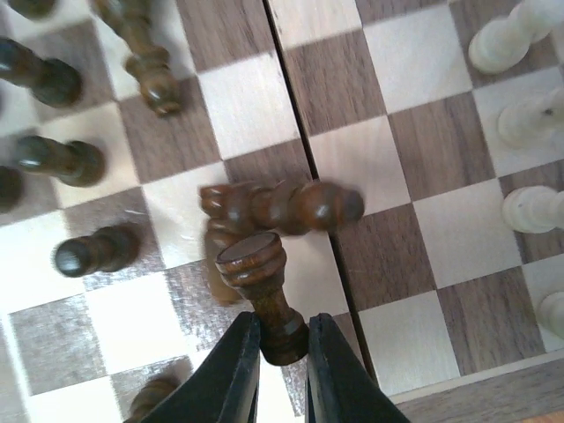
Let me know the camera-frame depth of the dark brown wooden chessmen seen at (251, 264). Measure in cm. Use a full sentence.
The camera sees the dark brown wooden chessmen seen at (251, 264) at a depth of 8.0 cm.
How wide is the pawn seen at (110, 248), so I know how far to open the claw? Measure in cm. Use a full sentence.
To grasp the pawn seen at (110, 248), the gripper must open about 1.2 cm.
